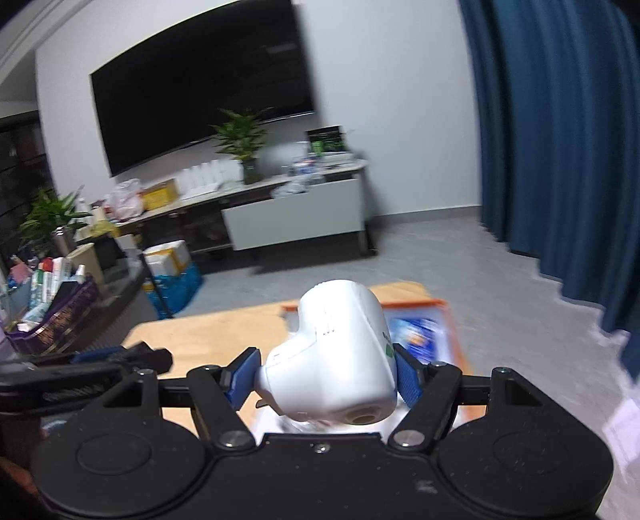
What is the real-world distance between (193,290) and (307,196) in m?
0.773

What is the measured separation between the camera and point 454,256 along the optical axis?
136.2cm

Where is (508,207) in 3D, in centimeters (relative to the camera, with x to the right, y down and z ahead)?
(96.7, -37.9, 129.7)

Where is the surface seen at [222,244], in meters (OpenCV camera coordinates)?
(-0.537, -0.194, 1.547)

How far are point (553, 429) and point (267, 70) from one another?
1.768 metres

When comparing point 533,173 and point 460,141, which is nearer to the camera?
point 533,173

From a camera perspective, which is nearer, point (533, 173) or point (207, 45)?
point (533, 173)

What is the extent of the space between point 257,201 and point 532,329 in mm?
1281

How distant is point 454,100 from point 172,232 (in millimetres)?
1766

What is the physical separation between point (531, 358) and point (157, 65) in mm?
2334

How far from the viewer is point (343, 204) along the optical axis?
128.6 centimetres

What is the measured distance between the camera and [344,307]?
0.378 feet

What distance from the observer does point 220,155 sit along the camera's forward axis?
160.1 cm

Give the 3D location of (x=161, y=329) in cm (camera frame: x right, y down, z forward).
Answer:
(-32.7, 10.1, 53.8)

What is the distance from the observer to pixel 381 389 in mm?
97

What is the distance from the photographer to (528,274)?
1.111m

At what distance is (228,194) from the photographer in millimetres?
1382

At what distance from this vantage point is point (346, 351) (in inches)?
4.09

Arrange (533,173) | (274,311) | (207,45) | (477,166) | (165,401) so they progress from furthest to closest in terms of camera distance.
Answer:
(477,166), (207,45), (533,173), (274,311), (165,401)

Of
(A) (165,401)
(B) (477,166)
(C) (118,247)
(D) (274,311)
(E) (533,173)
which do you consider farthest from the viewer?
(B) (477,166)

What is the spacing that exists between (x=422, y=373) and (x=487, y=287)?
47.07 inches

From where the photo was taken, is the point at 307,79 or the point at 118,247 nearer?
the point at 118,247

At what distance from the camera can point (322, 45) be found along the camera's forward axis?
4.176 feet
